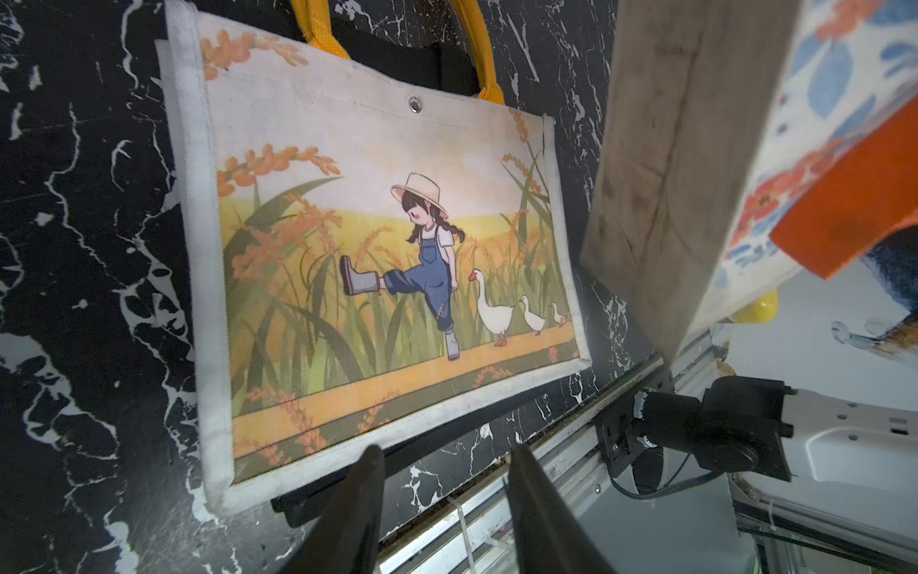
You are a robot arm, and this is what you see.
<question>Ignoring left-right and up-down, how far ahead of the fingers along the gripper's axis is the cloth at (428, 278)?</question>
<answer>162 mm</answer>
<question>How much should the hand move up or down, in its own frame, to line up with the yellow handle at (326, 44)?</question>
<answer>122 mm up</answer>
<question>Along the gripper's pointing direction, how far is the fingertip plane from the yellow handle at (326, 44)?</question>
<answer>188 mm</answer>
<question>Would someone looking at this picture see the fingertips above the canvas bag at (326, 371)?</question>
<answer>no</answer>
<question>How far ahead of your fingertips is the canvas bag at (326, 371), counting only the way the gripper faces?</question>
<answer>91 mm</answer>
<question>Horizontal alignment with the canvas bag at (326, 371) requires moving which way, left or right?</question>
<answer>left</answer>
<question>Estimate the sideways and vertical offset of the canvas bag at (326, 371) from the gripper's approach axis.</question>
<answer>75 mm left, 49 mm down</answer>
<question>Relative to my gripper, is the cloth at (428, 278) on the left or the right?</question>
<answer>left</answer>
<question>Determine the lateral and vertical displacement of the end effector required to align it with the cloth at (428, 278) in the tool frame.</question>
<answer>16 mm left, 24 mm down</answer>
